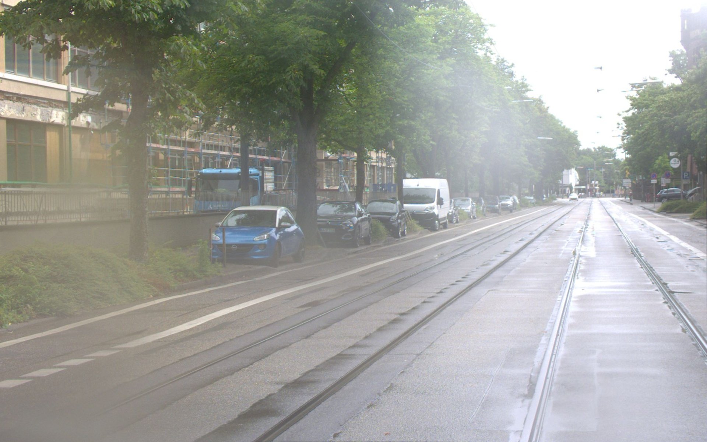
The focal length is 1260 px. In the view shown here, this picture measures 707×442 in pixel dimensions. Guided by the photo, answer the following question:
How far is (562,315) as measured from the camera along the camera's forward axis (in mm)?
15887

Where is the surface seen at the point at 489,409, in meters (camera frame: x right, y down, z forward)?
(0.99, 1.36, 9.00)

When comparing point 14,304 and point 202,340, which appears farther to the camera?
point 14,304

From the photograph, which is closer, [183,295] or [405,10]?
[183,295]

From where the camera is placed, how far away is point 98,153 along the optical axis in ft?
180

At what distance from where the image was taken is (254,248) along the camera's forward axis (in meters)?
30.0

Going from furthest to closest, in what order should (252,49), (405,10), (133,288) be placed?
(405,10)
(252,49)
(133,288)

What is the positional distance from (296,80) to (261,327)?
56.7 feet

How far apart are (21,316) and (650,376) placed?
31.5 ft

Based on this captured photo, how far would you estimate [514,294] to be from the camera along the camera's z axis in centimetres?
1912

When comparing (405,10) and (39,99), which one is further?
(39,99)

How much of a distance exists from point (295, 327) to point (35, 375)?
407 centimetres

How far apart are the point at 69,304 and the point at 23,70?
3670 cm

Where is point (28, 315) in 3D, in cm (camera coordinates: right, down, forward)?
(-439, 134, 1720)

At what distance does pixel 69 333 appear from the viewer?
1608 centimetres

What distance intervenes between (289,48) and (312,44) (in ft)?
2.00

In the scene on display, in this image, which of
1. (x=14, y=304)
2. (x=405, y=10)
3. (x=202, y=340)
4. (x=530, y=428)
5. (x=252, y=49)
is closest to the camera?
(x=530, y=428)

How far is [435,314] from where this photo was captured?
16209 millimetres

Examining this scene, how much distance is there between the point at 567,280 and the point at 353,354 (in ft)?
35.1

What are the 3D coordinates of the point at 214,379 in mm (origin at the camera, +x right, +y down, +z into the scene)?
(-1150, 1356, 10582)

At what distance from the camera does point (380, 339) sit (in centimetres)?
1342

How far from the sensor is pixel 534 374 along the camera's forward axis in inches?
425

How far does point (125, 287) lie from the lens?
20293 mm
